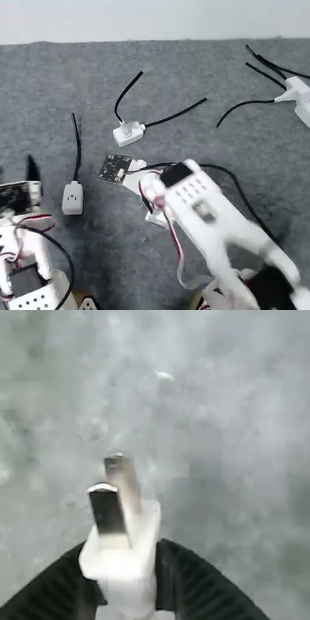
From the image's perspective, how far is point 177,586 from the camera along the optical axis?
11.1cm

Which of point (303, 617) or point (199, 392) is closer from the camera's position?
point (199, 392)

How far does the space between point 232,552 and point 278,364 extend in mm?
64

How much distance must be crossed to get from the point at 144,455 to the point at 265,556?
0.182ft

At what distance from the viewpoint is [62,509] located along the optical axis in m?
0.148

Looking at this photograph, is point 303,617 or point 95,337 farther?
point 303,617

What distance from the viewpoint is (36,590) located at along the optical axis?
0.103 m

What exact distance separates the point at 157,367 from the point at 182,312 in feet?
0.053

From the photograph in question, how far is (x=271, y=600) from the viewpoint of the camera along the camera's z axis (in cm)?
16.2

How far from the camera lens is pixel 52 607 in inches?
3.90

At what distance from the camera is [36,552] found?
0.154 meters

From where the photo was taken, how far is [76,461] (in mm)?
142

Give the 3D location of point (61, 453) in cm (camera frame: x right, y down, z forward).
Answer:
(-2.9, -0.4, 14.1)

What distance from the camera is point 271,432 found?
138 millimetres

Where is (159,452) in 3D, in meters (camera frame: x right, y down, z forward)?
(0.001, -0.004, 0.141)

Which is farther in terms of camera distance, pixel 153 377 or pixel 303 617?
pixel 303 617

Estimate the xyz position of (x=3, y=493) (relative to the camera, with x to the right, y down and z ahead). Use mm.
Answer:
(-48, 9, 146)

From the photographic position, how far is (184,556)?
121mm

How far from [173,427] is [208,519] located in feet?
0.110

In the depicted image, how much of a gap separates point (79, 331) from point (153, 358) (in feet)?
0.070
